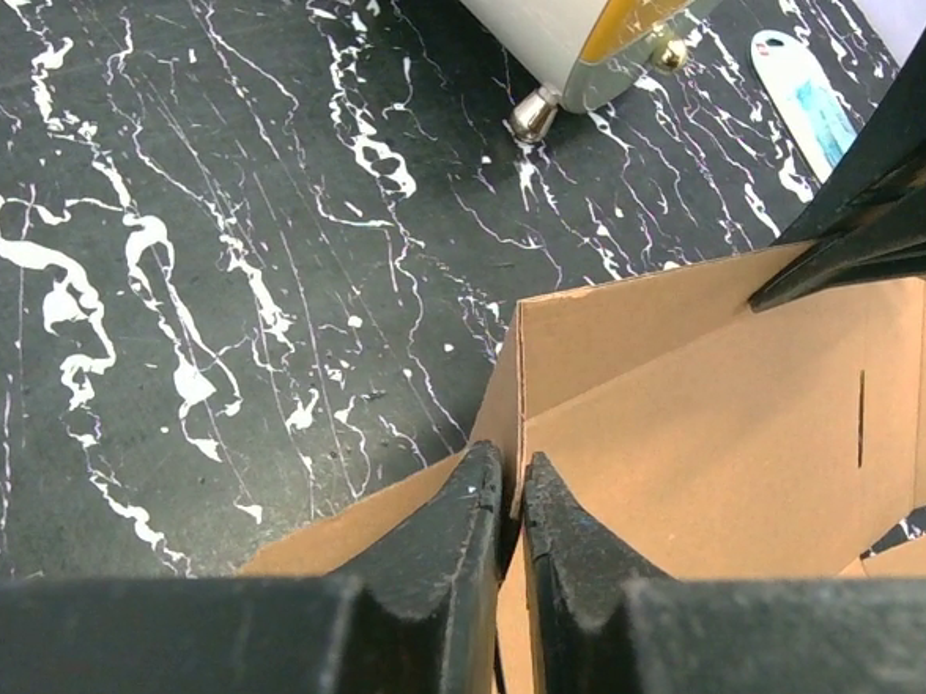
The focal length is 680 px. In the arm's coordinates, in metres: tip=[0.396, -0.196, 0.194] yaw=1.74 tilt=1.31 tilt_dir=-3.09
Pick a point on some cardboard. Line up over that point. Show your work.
Cardboard: pixel (748, 433)
Going straight down, the gripper lands at: (355, 569)
Gap right in the picture ≈ 0.145 m
Gap up in the picture ≈ 0.054 m
Picture right, in the arm's axes = (cos(yaw), sin(yaw)) = (cos(1.74), sin(1.74)) = (-0.168, 0.986)
Picture up, in the arm's axes = (-sin(yaw), cos(yaw)) = (-0.986, -0.168)
Move = gap right · picture right + gap up · picture up = 0.145 · (-0.168, 0.986) + 0.054 · (-0.986, -0.168) = (-0.078, 0.134) m
Target = tip + move = (0.396, -0.196) + (-0.078, 0.134) = (0.318, -0.062) m
Distance to move = √((-0.078)² + 0.134²) = 0.155 m
Lined up to begin with (within 0.02 m)? 0.155 ≥ 0.02, so no
